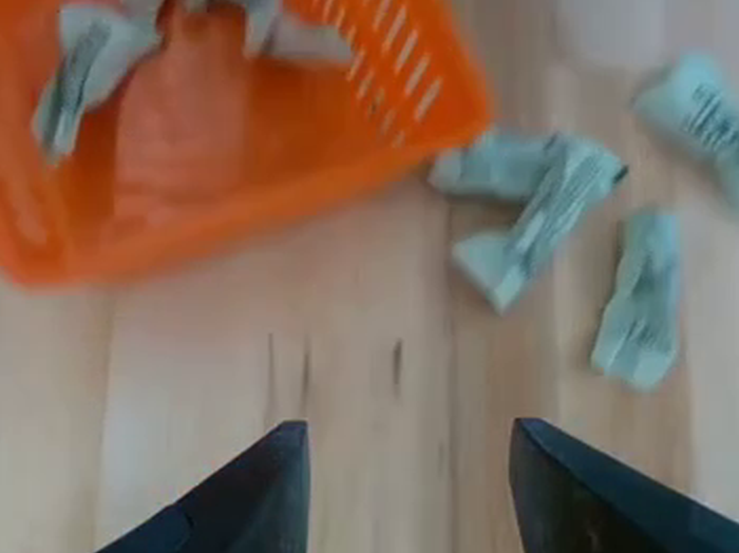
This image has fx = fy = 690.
### With pixel x increasing to the right, is the image centre's x minus the orange tray located at (x=231, y=144)'s x-coordinate negative or positive?
[A] negative [B] positive
B

### Imagine arms parked at each side of the frame. Which arm, left or right, would need to stretch less to reach the orange tray located at (x=231, y=144)?
[A] left [B] right
A

